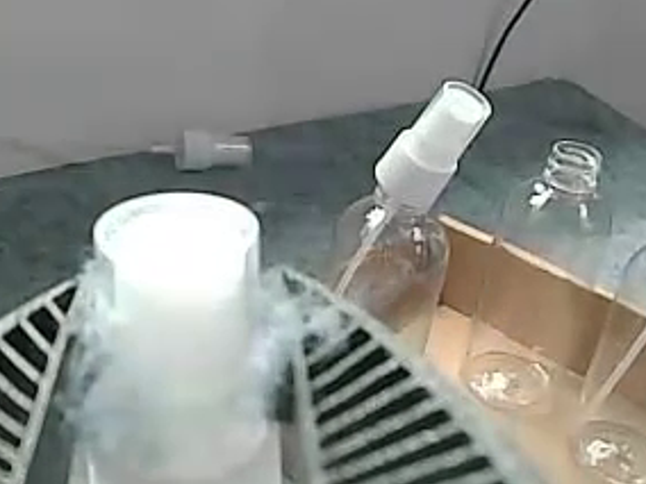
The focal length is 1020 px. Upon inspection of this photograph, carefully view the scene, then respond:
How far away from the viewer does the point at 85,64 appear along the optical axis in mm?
523

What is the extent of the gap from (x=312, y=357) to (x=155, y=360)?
0.058ft

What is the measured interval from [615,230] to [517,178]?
64 mm

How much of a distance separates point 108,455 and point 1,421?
0.017m

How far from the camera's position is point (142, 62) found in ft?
1.792

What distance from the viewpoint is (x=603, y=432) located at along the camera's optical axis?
17.15 inches

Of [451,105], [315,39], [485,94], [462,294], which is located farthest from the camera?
[485,94]

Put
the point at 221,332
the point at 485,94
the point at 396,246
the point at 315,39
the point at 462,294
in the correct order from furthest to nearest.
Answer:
1. the point at 485,94
2. the point at 315,39
3. the point at 462,294
4. the point at 396,246
5. the point at 221,332

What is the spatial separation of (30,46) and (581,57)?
1.492 feet

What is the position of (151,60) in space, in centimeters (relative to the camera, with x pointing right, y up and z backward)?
(-9.3, 9.9, -54.9)

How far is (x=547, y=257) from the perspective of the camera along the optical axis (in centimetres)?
43.4

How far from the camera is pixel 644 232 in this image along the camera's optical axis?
60.3cm

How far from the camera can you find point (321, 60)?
24.99 inches

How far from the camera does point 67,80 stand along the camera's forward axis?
520mm

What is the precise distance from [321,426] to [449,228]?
0.382m

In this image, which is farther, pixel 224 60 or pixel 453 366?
pixel 224 60

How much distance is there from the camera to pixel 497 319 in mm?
481

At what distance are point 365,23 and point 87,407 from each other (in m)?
0.553

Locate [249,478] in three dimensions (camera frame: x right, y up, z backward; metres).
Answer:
(-0.008, -0.026, -0.117)

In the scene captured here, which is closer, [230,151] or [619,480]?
[619,480]

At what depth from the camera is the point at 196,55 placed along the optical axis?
568 millimetres

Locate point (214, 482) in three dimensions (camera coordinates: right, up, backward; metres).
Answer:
(-0.012, -0.026, -0.115)

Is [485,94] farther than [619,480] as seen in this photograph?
Yes
